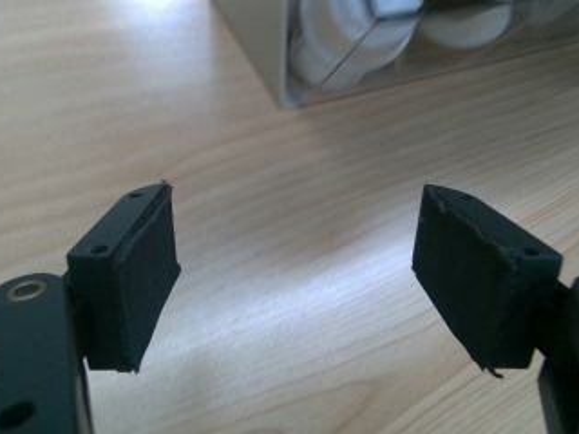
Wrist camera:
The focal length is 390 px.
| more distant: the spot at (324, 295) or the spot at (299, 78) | the spot at (299, 78) |
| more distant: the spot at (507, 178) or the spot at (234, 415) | the spot at (507, 178) |
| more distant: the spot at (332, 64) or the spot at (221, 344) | the spot at (332, 64) |
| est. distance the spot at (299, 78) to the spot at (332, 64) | 26 millimeters |
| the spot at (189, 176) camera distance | 186 millimeters |
